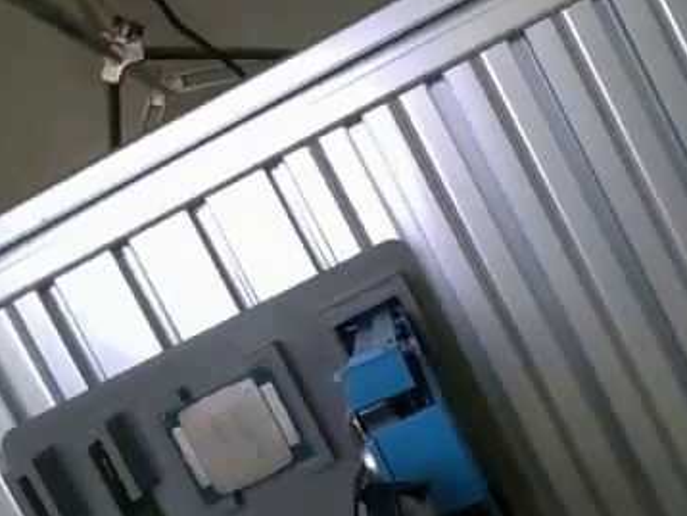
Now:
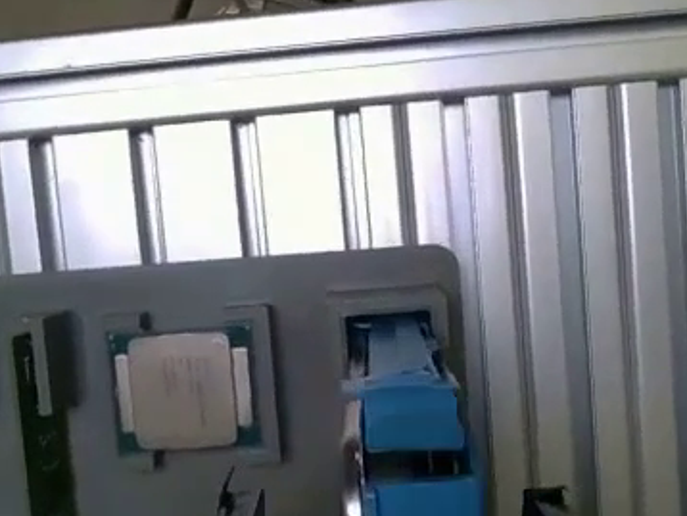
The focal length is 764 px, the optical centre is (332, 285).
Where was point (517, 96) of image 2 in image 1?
[401, 97]
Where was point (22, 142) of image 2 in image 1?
[32, 294]
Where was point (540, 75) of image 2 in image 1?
[412, 74]
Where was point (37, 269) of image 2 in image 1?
[84, 388]
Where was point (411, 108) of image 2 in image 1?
[323, 141]
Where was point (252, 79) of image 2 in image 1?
[188, 171]
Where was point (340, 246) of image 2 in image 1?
[313, 272]
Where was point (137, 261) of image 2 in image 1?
[158, 350]
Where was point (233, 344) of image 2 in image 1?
[259, 384]
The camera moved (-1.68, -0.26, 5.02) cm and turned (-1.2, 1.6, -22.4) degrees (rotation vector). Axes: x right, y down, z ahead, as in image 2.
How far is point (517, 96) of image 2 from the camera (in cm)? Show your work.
In image 1: (401, 97)
Lens distortion: small
Without the rotation = (401, 97) rotated by (1.2, -1.6, 22.4) degrees = (450, 118)
Parallax in x = 450 - 517 = -67 px
Pixels from centre = 450 - 332 = 118 px
Depth = (focal length * move right - pixels from centre * move ahead) / parallax = (764 * (-1.68) - 118 * 5.02) / (-67) = (-1283.52 - 592.36) / (-67) = -1875.88 / (-67) = 28.0 cm
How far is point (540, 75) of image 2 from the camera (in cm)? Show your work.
In image 1: (412, 74)
Lens distortion: small
Without the rotation = (412, 74) rotated by (1.2, -1.6, 22.4) degrees = (469, 100)
Parallax in x = 469 - 540 = -71 px
Pixels from centre = 469 - 332 = 137 px
Depth = (focal length * move right - pixels from centre * move ahead) / parallax = (764 * (-1.68) - 137 * 5.02) / (-71) = (-1283.52 - 687.74) / (-71) = -1971.26 / (-71) = 27.8 cm
